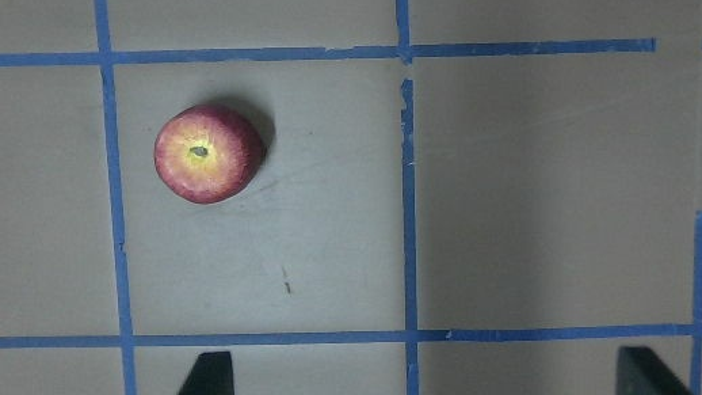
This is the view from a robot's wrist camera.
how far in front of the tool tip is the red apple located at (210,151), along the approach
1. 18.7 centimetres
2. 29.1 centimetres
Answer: 2. 29.1 centimetres
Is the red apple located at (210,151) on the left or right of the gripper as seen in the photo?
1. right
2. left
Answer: 2. left
